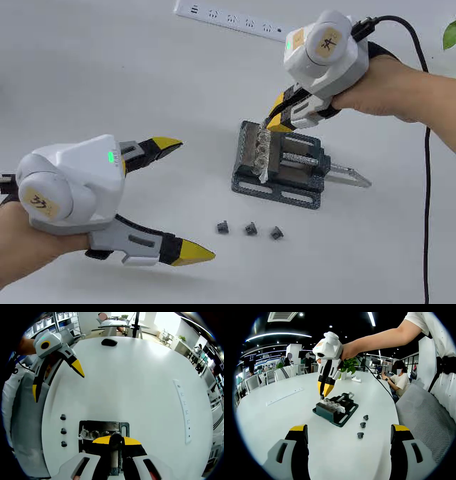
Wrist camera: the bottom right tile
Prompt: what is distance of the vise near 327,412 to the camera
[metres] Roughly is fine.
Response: approximately 0.22 m

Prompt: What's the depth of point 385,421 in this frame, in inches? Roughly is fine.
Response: approximately 9 in

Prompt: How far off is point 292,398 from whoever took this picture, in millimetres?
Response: approximately 331 mm

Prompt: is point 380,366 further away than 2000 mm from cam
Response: yep

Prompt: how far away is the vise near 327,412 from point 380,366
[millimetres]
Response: approximately 4664 mm

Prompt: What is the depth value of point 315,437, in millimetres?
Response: approximately 162 mm

